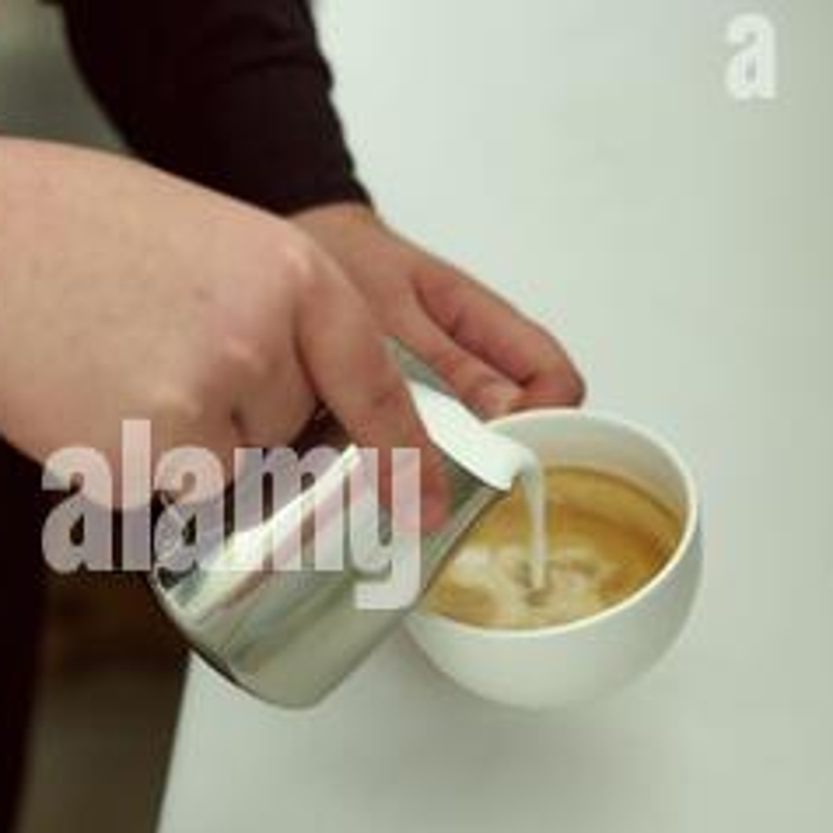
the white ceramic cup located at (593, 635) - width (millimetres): 89
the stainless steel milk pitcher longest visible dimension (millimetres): 103
